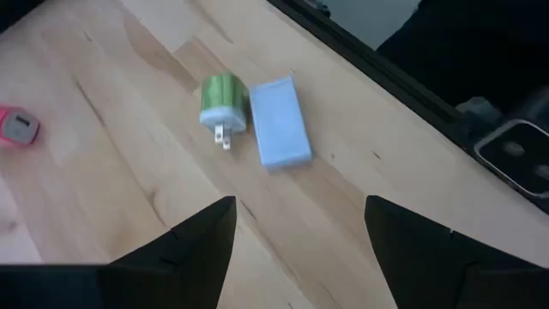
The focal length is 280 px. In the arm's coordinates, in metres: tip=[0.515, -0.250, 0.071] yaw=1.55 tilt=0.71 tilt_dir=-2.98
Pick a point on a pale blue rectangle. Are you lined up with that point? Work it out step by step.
Pale blue rectangle: at (280, 122)
Where the gripper would land if it went straight down: (311, 225)
Offset right in the image ≈ -0.016 m
Offset up in the image ≈ 0.065 m
Image right, in the arm's axes = (cos(yaw), sin(yaw)) = (cos(1.55), sin(1.55)) = (0.021, 1.000)
Image up, in the arm's axes = (-sin(yaw), cos(yaw)) = (-1.000, 0.021)
Move = offset right · image right + offset up · image up = -0.016 · (0.021, 1.000) + 0.065 · (-1.000, 0.021) = (-0.065, -0.015) m
New position = tip + move = (0.515, -0.250) + (-0.065, -0.015) = (0.450, -0.265) m
Distance to move = √((-0.065)² + (-0.015)²) = 0.067 m
Lined up (within 0.02 m)? 0.067 ≥ 0.02, so no
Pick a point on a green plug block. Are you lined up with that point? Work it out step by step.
Green plug block: at (222, 101)
Where the gripper would land if it went straight down: (311, 225)
Offset right in the image ≈ -0.053 m
Offset up in the image ≈ 0.076 m
Image right, in the arm's axes = (cos(yaw), sin(yaw)) = (cos(1.55), sin(1.55)) = (0.021, 1.000)
Image up, in the arm's axes = (-sin(yaw), cos(yaw)) = (-1.000, 0.021)
Move = offset right · image right + offset up · image up = -0.053 · (0.021, 1.000) + 0.076 · (-1.000, 0.021) = (-0.077, -0.051) m
New position = tip + move = (0.515, -0.250) + (-0.077, -0.051) = (0.438, -0.301) m
Distance to move = √((-0.077)² + (-0.051)²) = 0.092 m
Lined up (within 0.02 m)? 0.092 ≥ 0.02, so no
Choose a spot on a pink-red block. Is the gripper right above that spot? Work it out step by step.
Pink-red block: at (18, 127)
Where the gripper would land if it went straight down: (311, 225)
Offset right in the image ≈ -0.229 m
Offset up in the image ≈ 0.078 m
Image right, in the arm's axes = (cos(yaw), sin(yaw)) = (cos(1.55), sin(1.55)) = (0.021, 1.000)
Image up, in the arm's axes = (-sin(yaw), cos(yaw)) = (-1.000, 0.021)
Move = offset right · image right + offset up · image up = -0.229 · (0.021, 1.000) + 0.078 · (-1.000, 0.021) = (-0.083, -0.227) m
New position = tip + move = (0.515, -0.250) + (-0.083, -0.227) = (0.432, -0.477) m
Distance to move = √((-0.083)² + (-0.227)²) = 0.242 m
Lined up (within 0.02 m)? 0.242 ≥ 0.02, so no
